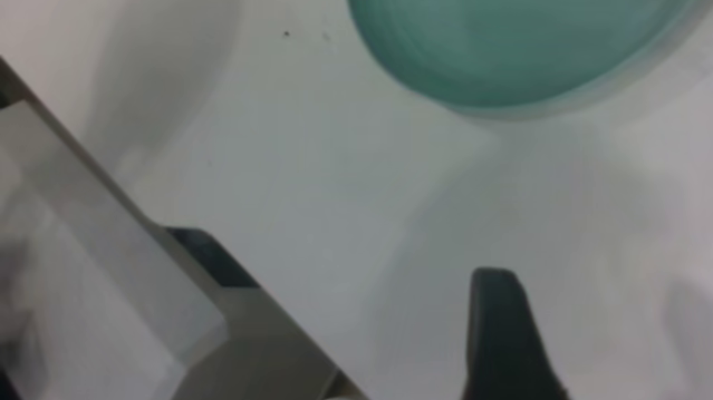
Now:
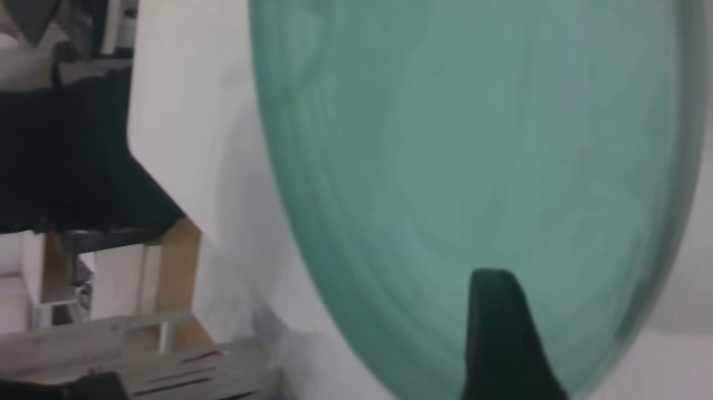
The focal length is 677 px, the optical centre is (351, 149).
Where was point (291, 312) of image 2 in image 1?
[164, 203]
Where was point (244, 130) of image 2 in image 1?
[150, 8]
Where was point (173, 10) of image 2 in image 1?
out of view
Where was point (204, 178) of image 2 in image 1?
[74, 51]
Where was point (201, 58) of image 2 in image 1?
out of view
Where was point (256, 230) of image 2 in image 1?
[136, 113]
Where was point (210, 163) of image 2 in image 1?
[88, 35]
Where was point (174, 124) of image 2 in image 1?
out of view
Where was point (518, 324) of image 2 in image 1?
on the gripper
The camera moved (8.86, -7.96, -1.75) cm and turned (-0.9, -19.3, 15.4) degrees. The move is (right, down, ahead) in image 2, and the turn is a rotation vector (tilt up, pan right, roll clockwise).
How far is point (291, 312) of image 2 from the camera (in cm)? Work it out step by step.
Match in image 1: (164, 203)
Lens distortion: small
Corrected for the turn = (164, 203) rotated by (0.9, 19.3, -15.4) degrees = (413, 207)
Parallax in x = 413 - 291 = 122 px
Pixels from centre = 413 - 351 = 62 px
Depth = (focal length * move right - pixels from centre * move ahead) / parallax = (677 * 8.86 - 62 * (-1.75)) / 122 = (5998.22 - (-108.5)) / 122 = 6106.72 / 122 = 50.1 cm
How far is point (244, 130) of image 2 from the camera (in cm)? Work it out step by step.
Match in image 1: (150, 8)
Lens distortion: small
Corrected for the turn = (150, 8) rotated by (0.9, 19.3, -15.4) degrees = (351, 30)
Parallax in x = 351 - 244 = 107 px
Pixels from centre = 351 - 351 = 0 px
Depth = (focal length * move right - pixels from centre * move ahead) / parallax = (677 * 8.86 - 0 * (-1.75)) / 107 = (5998.22 - 0) / 107 = 5998.22 / 107 = 56.1 cm
